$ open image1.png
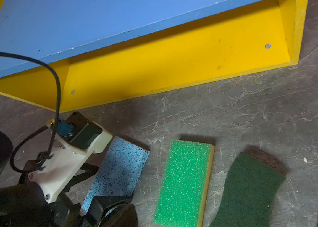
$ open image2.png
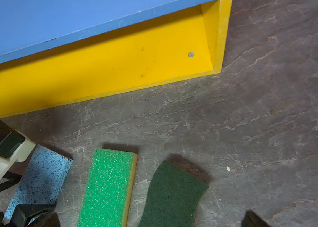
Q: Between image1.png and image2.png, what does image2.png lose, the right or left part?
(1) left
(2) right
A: 1
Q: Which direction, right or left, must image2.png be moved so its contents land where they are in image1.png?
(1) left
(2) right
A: 2
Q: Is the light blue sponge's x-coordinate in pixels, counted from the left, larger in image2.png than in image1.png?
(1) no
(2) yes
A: 1
